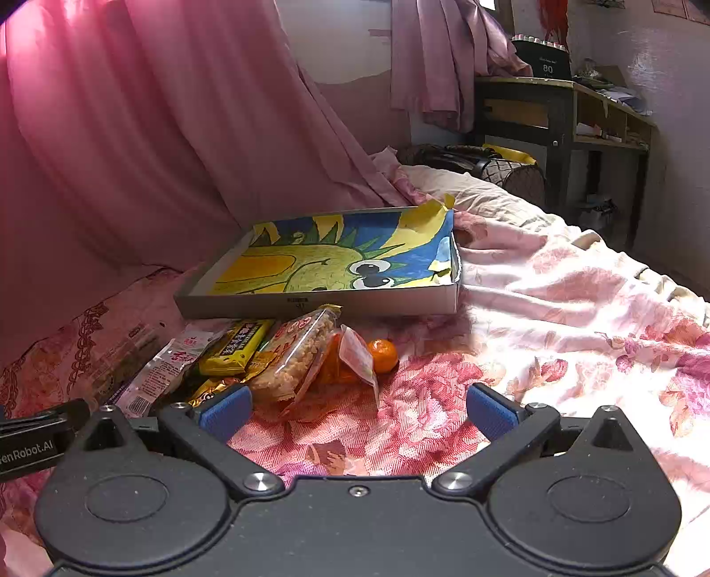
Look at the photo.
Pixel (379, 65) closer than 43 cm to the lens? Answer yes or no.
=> no
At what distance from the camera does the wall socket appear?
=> no wall socket in view
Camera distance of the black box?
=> 63.3 cm
